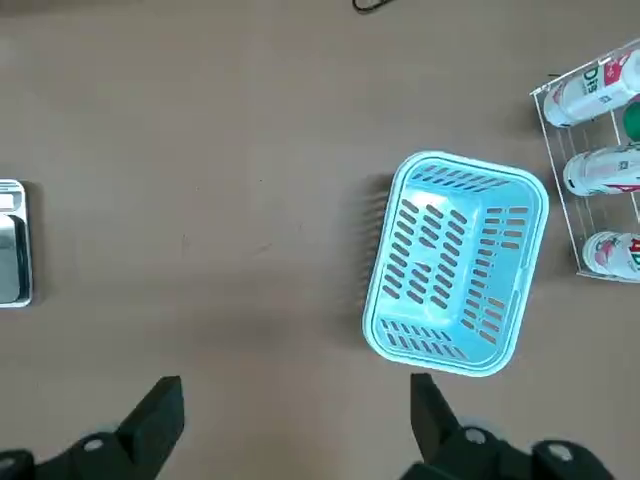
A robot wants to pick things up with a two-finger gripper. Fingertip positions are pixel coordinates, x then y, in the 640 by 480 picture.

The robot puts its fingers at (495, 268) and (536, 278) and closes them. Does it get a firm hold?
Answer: Yes

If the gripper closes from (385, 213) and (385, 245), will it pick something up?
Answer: No

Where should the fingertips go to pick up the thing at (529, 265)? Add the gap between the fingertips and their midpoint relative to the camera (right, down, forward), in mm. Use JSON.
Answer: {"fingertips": [[369, 247], [392, 252]], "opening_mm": 33, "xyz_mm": [82, 11, 537]}

